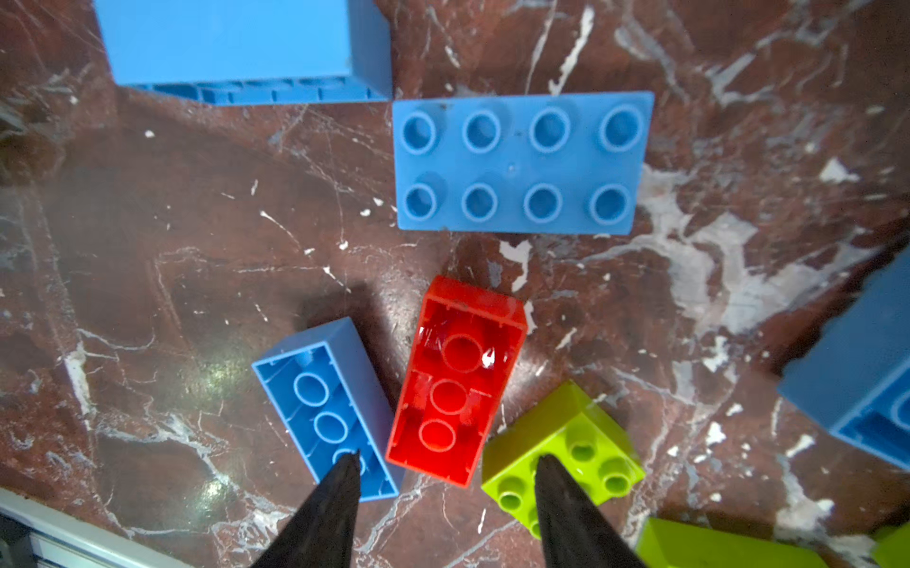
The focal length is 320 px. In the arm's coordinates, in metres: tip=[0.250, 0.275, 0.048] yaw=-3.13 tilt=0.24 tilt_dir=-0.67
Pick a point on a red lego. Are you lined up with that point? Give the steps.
Red lego: at (472, 328)
Spot straight below the gripper: (449, 424)
Offset right in the image ≈ 0.006 m
Offset up in the image ≈ 0.034 m
Image right, in the arm's axes = (cos(yaw), sin(yaw)) = (cos(-3.13), sin(-3.13)) = (-1.000, -0.012)
Image up, in the arm's axes = (-sin(yaw), cos(yaw)) = (0.012, -1.000)
Move = offset right × image right + offset up × image up = 0.006 × (-1.000, -0.012) + 0.034 × (0.012, -1.000) = (-0.006, -0.034) m
Goal = tip + move = (0.250, 0.275) + (-0.006, -0.034) = (0.244, 0.241) m
Length of the move = √((-0.006)² + (-0.034)²) = 0.035 m
Lined up (within 0.02 m)? 0.035 ≥ 0.02, so no
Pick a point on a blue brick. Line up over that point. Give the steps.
Blue brick: at (317, 375)
Spot straight below the gripper: (449, 424)
Offset right in the image ≈ -0.047 m
Offset up in the image ≈ 0.015 m
Image right, in the arm's axes = (cos(yaw), sin(yaw)) = (cos(-3.13), sin(-3.13)) = (-1.000, -0.012)
Image up, in the arm's axes = (-sin(yaw), cos(yaw)) = (0.012, -1.000)
Move = offset right × image right + offset up × image up = -0.047 × (-1.000, -0.012) + 0.015 × (0.012, -1.000) = (0.047, -0.014) m
Goal = tip + move = (0.250, 0.275) + (0.047, -0.014) = (0.297, 0.261) m
Length of the move = √(0.047² + (-0.014)²) = 0.049 m
Lined up before the move (within 0.02 m)? 0.049 ≥ 0.02, so no
